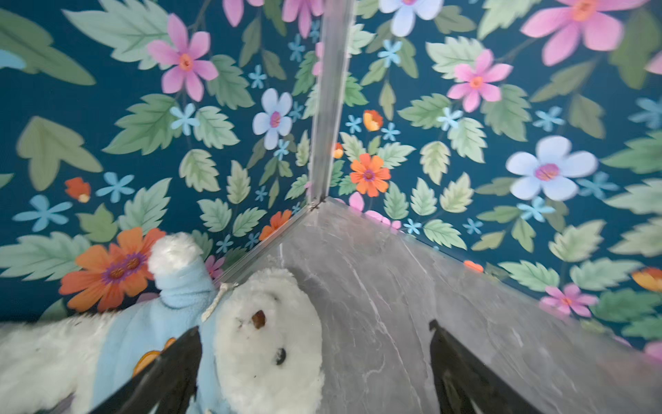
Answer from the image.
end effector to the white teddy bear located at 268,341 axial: 71 millimetres
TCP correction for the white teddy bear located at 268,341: Left 46 millimetres, down 102 millimetres
